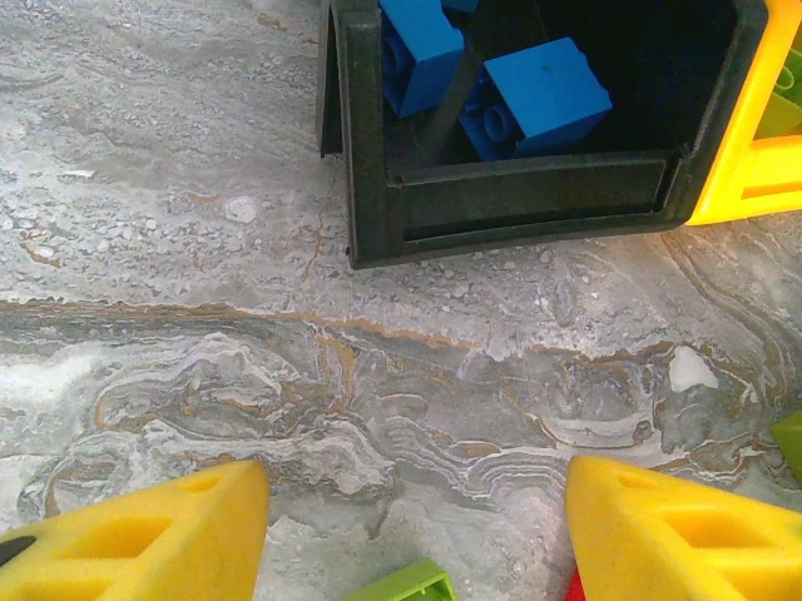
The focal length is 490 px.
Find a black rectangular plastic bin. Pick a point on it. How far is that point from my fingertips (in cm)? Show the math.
Where the fingertips would meet: pixel (414, 486), depth ≈ 9.3 cm
Black rectangular plastic bin: pixel (672, 59), depth ≈ 15.7 cm
Ahead = object depth - fingertip depth = 15.7 - 9.3 = 6.4 cm
Right of the fingertips ≈ 8.4 cm
Down from the fingertips ≈ -11.3 cm
Distance = √(ahead² + right² + down²) = √(6.4² + 8.4² + (-11.3)²) = 15.5 cm
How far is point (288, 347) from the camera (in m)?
0.162
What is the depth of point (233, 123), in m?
0.180
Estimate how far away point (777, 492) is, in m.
0.184
